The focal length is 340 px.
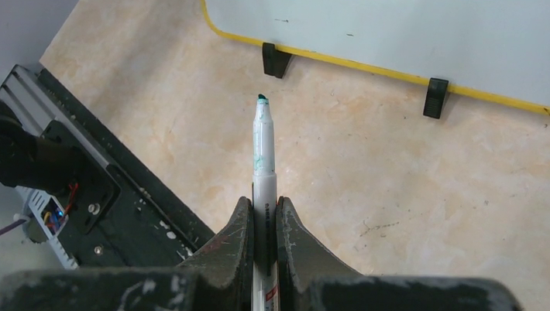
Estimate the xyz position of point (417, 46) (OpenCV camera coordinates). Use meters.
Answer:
(0.105, -0.080, 0.244)

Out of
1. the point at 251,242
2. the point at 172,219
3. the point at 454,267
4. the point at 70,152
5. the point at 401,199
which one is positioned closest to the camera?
the point at 251,242

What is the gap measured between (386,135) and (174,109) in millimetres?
250

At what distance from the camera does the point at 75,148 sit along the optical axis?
0.44 metres

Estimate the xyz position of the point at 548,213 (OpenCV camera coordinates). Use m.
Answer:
(0.186, 0.039, 0.222)

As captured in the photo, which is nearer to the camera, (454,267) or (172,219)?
(454,267)

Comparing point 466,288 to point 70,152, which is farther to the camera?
point 70,152

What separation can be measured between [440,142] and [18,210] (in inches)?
21.72

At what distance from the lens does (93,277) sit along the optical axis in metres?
0.03

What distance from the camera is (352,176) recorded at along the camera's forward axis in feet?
0.95

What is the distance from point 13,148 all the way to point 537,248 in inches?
18.44

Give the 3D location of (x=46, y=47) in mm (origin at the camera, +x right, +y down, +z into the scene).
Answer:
(-429, -202, 627)

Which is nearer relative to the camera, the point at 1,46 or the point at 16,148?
the point at 16,148

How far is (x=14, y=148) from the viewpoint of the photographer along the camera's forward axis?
1.133 feet

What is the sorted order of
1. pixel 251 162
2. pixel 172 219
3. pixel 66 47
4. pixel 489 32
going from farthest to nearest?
pixel 66 47, pixel 172 219, pixel 251 162, pixel 489 32

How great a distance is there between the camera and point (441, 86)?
0.24 m

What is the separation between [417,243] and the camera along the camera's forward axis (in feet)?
0.83

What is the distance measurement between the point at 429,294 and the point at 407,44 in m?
0.25

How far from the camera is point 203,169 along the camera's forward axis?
0.36 meters

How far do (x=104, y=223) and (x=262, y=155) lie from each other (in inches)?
13.38

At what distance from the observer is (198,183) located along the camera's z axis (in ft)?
1.18

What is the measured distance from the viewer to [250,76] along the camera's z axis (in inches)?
14.51

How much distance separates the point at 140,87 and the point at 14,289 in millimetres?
452
